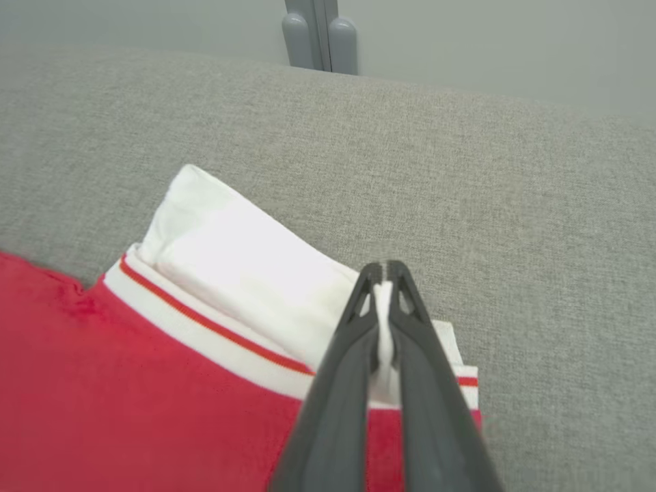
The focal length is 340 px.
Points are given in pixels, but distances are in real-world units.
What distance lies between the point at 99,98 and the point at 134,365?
180 mm

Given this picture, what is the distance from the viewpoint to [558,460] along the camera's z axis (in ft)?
0.39

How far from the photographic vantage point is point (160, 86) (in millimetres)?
232

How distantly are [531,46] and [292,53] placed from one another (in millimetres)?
341

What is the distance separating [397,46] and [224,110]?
360 millimetres

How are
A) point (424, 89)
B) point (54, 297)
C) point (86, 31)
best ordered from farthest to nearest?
point (86, 31) → point (424, 89) → point (54, 297)

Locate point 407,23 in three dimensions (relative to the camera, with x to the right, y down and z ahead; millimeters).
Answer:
(106, -298, 434)

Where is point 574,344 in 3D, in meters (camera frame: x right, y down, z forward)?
(0.111, 0.044, 0.138)

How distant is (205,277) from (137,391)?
0.05 meters

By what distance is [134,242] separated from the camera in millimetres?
173

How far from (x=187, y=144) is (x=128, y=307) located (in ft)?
0.32

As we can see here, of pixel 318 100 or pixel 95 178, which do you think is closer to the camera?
pixel 95 178

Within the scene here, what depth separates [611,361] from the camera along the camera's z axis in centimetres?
13.4

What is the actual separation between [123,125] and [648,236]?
0.31m

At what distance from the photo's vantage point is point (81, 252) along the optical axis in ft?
0.57

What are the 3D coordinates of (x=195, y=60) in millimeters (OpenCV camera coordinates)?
(-94, -133, 250)

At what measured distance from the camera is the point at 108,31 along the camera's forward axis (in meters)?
0.58

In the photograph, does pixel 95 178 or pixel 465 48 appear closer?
pixel 95 178

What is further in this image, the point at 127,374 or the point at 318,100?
the point at 318,100

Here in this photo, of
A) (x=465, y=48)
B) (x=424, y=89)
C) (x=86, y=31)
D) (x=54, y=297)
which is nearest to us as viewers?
(x=54, y=297)

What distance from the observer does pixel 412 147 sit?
196mm

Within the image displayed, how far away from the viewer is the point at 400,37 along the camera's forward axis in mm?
454

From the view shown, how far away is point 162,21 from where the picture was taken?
0.54m
